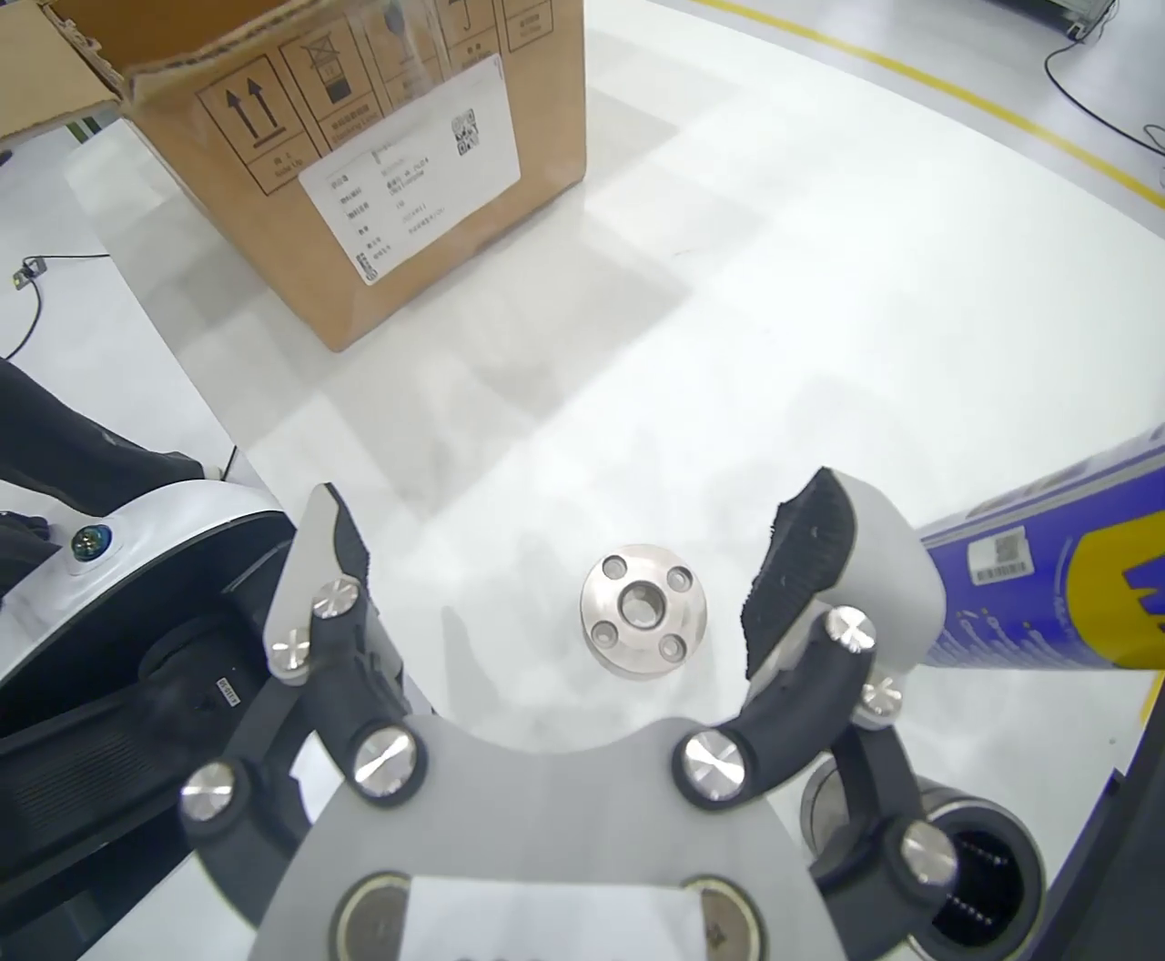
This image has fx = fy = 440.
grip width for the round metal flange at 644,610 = 6.0 cm
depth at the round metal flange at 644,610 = 20.5 cm
